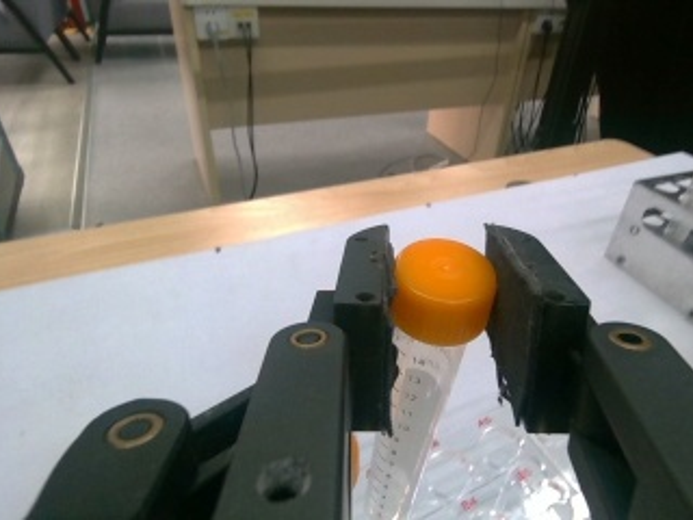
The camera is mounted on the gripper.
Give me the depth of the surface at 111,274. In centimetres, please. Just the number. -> 36.2
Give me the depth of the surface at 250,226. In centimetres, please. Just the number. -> 45.6
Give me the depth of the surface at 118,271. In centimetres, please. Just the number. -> 36.4
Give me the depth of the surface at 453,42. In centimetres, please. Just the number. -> 156.6
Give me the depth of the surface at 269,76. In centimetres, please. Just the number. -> 145.6
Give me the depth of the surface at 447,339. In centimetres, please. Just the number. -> 9.5
